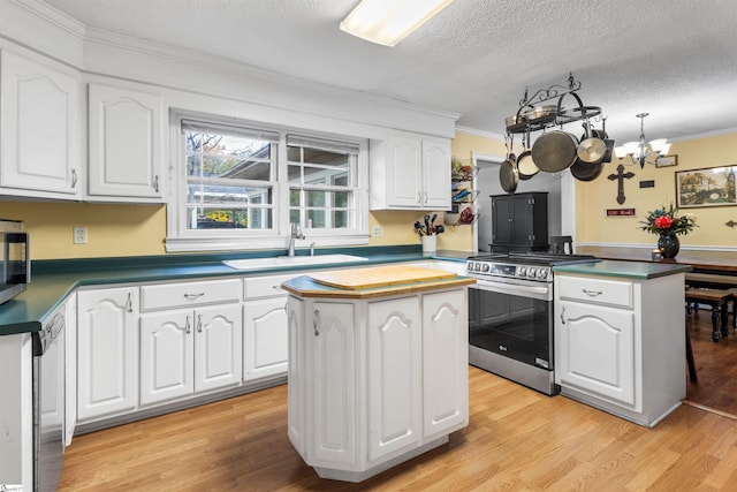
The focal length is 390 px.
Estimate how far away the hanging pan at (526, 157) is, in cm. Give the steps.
Edges: (525, 134), (536, 175)
Actual span: about 33.8 cm
Apparent span = sqrt((536 - 525)^2 + (175 - 134)^2) = 42 px
Depth = focal length * actual span / apparent span = 390 * 33.8 / 42 = 313.9 cm
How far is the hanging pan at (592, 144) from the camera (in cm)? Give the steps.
Edges: (589, 119), (589, 163)
Actual span: about 30.7 cm
Apparent span = 163 - 119 = 44 px
Depth = focal length * actual span / apparent span = 390 * 30.7 / 44 = 272.1 cm
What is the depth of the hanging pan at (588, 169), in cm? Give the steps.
Edges: (569, 168), (600, 173)
Actual span: about 23.1 cm
Apparent span = sqrt((600 - 569)^2 + (173 - 168)^2) = 31 px
Depth = focal length * actual span / apparent span = 390 * 23.1 / 31 = 290.6 cm
